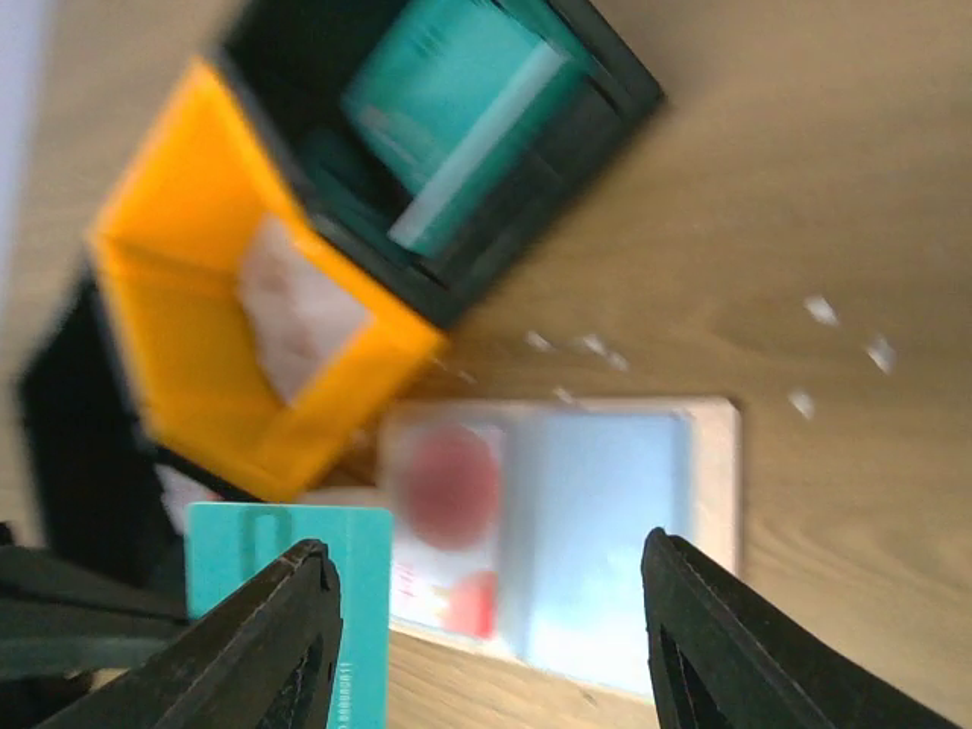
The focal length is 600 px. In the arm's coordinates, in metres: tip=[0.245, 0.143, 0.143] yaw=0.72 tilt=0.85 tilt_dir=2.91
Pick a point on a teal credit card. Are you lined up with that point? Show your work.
Teal credit card: at (234, 539)
Spot straight below the gripper: (701, 524)
Gap right in the image ≈ -0.089 m
Gap up in the image ≈ 0.001 m
Image right, in the arm's axes = (cos(yaw), sin(yaw)) = (cos(0.72), sin(0.72)) = (0.752, 0.659)
Image up, in the arm's axes = (-sin(yaw), cos(yaw)) = (-0.659, 0.752)
Move = gap right × image right + gap up × image up = -0.089 × (0.752, 0.659) + 0.001 × (-0.659, 0.752) = (-0.068, -0.058) m
Target = tip + move = (0.245, 0.143) + (-0.068, -0.058) = (0.177, 0.085) m
Distance to move = √((-0.068)² + (-0.058)²) = 0.089 m
Lined up (within 0.02 m)? 0.089 ≥ 0.02, so no
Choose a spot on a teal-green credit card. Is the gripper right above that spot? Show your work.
Teal-green credit card: at (463, 82)
Spot straight below the gripper: (701, 524)
Gap right in the image ≈ -0.090 m
Gap up in the image ≈ 0.200 m
Image right, in the arm's axes = (cos(yaw), sin(yaw)) = (cos(0.72), sin(0.72)) = (0.752, 0.659)
Image up, in the arm's axes = (-sin(yaw), cos(yaw)) = (-0.659, 0.752)
Move = gap right × image right + gap up × image up = -0.090 × (0.752, 0.659) + 0.200 × (-0.659, 0.752) = (-0.199, 0.091) m
Target = tip + move = (0.245, 0.143) + (-0.199, 0.091) = (0.046, 0.234) m
Distance to move = √((-0.199)² + 0.091²) = 0.219 m
Lined up (within 0.02 m)? 0.219 ≥ 0.02, so no
